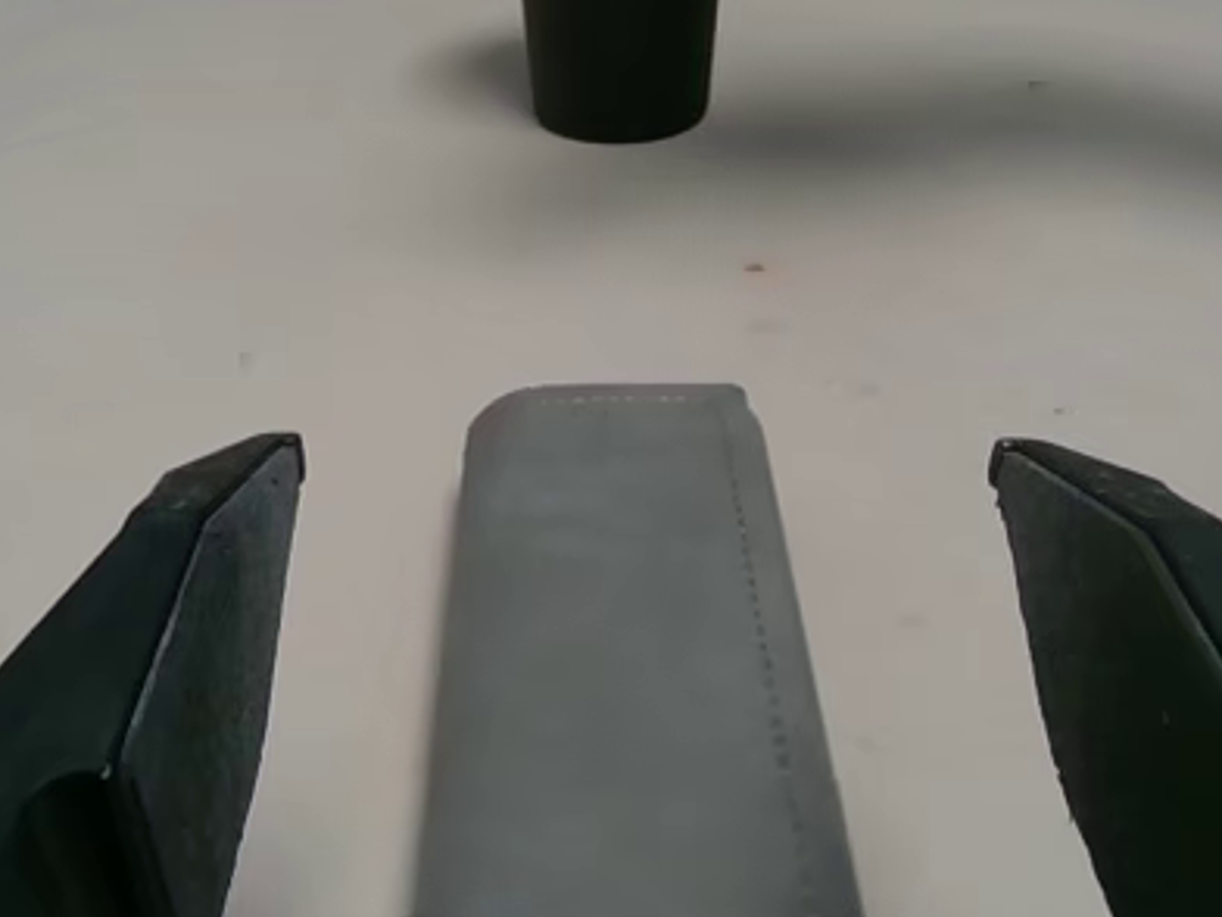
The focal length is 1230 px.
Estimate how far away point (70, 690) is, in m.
0.081
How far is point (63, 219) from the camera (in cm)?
37.9
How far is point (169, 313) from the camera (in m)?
0.329
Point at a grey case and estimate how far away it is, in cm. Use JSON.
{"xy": [631, 790], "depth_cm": 16.5}
